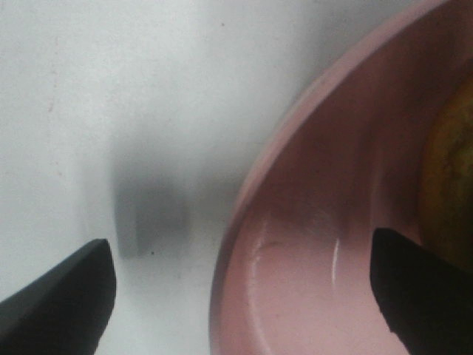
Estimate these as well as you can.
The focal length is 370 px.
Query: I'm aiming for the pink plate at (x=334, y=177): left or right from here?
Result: Right
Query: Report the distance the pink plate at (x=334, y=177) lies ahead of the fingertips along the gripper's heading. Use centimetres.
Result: 1.3 cm
